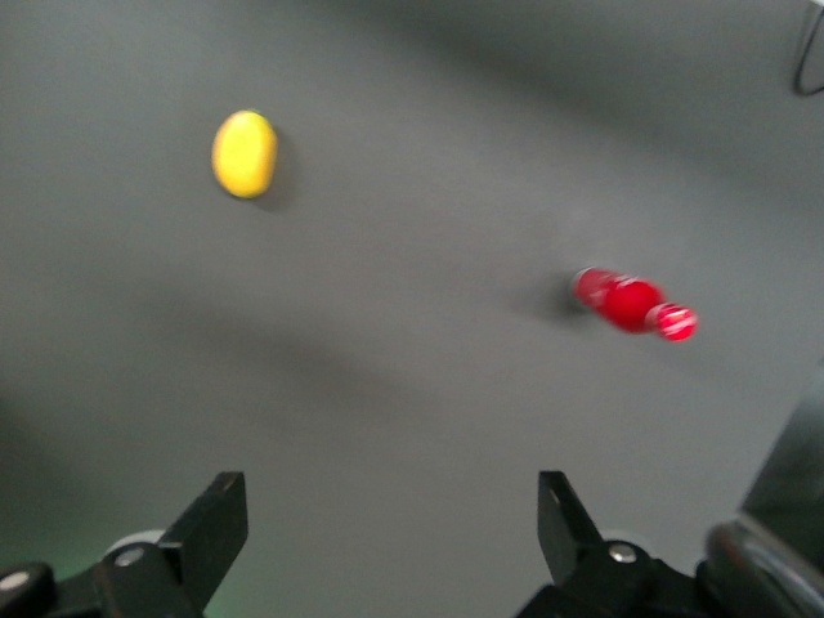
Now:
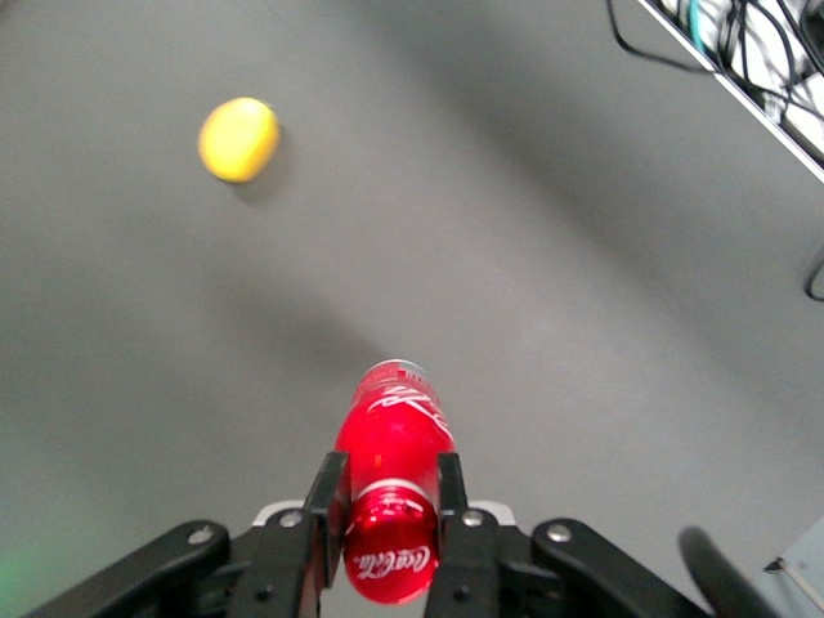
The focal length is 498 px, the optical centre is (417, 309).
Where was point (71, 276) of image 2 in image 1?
[145, 339]
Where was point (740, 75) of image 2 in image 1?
out of view
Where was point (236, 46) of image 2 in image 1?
[202, 69]
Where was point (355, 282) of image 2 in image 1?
[399, 242]
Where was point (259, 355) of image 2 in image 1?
[340, 340]
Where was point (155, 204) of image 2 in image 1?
[191, 245]
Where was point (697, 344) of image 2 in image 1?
[715, 176]
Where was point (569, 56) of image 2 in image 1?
out of view
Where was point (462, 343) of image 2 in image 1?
[513, 257]
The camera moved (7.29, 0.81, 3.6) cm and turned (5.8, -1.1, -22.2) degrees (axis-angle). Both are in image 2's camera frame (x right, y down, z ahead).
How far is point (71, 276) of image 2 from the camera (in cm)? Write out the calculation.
Same point in image 1: (145, 339)
Lens distortion: small
Without the rotation = (145, 339) rotated by (-5.8, 1.1, 22.2) degrees = (156, 285)
Parallax in x = 156 - 71 = 85 px
Pixels from centre = 156 - 417 = -261 px
Depth = (focal length · move right - pixels from centre · move ahead) / parallax = (498 · 7.29 - (-261) · 3.6) / 85 = (3630.42 - (-939.6)) / 85 = 4570.02 / 85 = 53.8 cm
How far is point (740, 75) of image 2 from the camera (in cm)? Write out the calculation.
Same point in image 1: out of view, so can't triangulate
Estimated depth ≈ 48.6 cm
